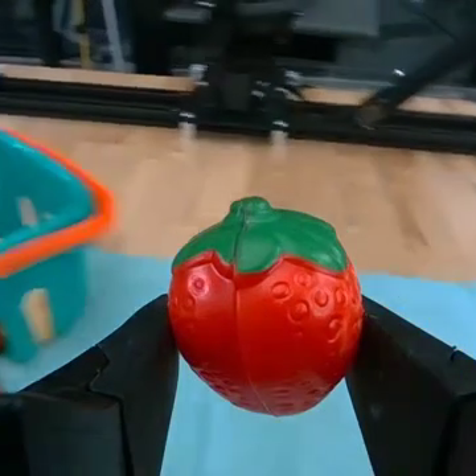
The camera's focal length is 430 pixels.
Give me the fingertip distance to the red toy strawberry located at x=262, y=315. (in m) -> About 0.03 m straight-line.
